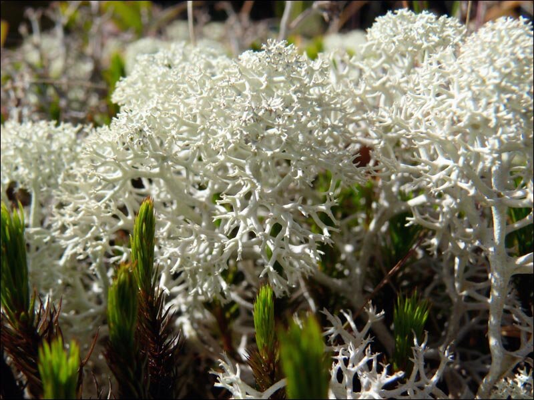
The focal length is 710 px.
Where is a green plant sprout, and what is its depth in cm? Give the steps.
Location: (144, 246)
Edge pixels: (143, 290), (145, 199)
Size in the image = sqrt((145 - 143)**2 + (290 - 199)**2) = 91 px
Actual size ~ 1.2 cm
Distance from the camera = focal length * actual size / size in the image = 710 * 1.2 / 91 = 9.4 cm
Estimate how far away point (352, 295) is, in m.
0.118
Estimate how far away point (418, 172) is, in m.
0.101
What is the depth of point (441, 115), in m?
0.095
